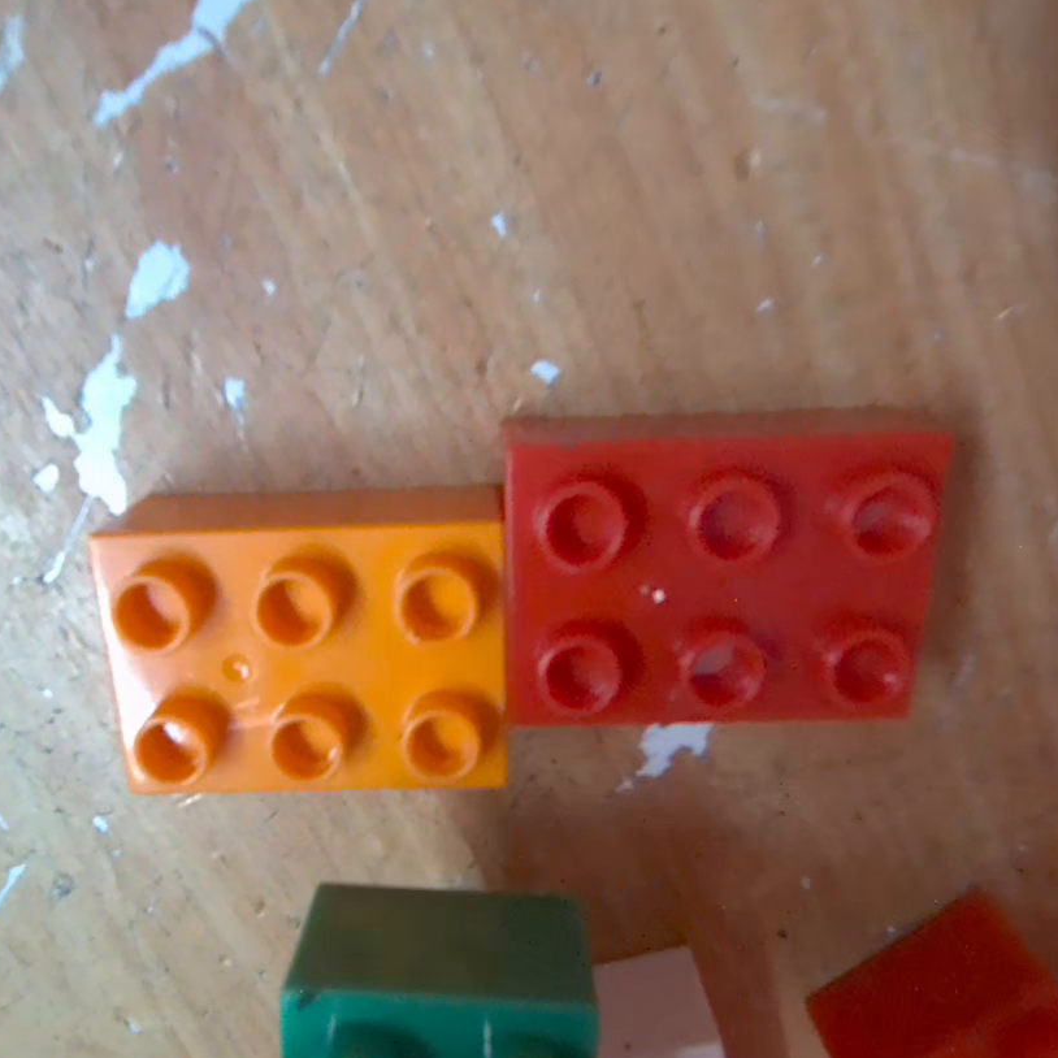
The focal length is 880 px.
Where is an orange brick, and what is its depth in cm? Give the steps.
Position in the image: (298, 614)
Edge pixels: (106, 645), (501, 636)
Span in pixels = √((501 - 106)² + (645 - 636)²) = 395 px
Physical span ≈ 4.6 cm
Distance from the camera = focal length · physical span / span in pixels = 880 · 4.6 / 395 = 10.2 cm
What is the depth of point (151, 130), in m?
0.10
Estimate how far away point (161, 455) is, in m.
0.12
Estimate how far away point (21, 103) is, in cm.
10.3
